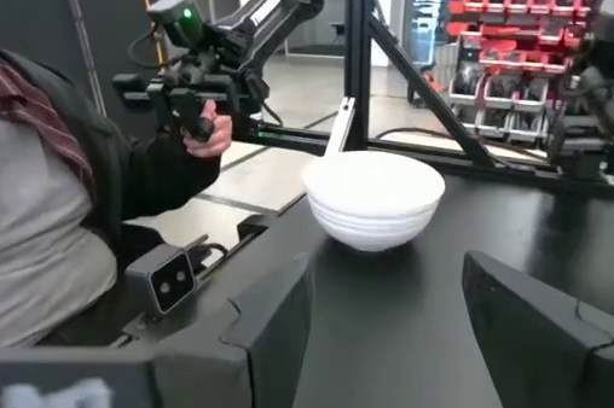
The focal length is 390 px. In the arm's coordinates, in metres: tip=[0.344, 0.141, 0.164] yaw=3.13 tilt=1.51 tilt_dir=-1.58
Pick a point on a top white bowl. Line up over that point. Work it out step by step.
Top white bowl: at (365, 182)
Where the gripper would land: below the picture
Error right in the picture ≈ 0.007 m
Error up in the picture ≈ 0.328 m
Picture right, in the arm's axes = (cos(yaw), sin(yaw)) = (cos(3.13), sin(3.13)) = (-1.000, 0.012)
Picture up, in the arm's axes = (-sin(yaw), cos(yaw)) = (-0.012, -1.000)
Move = error right * picture right + error up * picture up = 0.007 * (-1.000, 0.012) + 0.328 * (-0.012, -1.000) = (-0.011, -0.328) m
Target = tip + move = (0.344, 0.141) + (-0.011, -0.328) = (0.333, -0.187) m
Distance to move = sqrt((-0.011)^2 + (-0.328)^2) = 0.328 m
Lined up already (within 0.02 m)? 0.328 >= 0.02, so no
